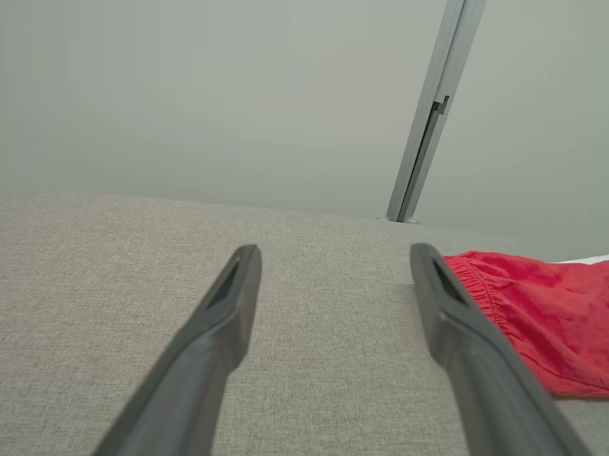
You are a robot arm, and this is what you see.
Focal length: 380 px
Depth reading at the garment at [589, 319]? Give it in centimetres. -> 26.7
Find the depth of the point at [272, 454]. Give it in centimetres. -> 19.2
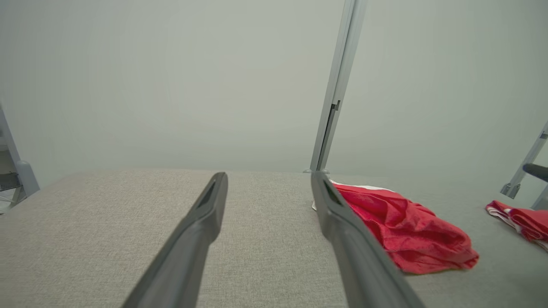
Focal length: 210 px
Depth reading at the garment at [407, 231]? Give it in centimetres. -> 23.2
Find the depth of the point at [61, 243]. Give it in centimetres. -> 23.9
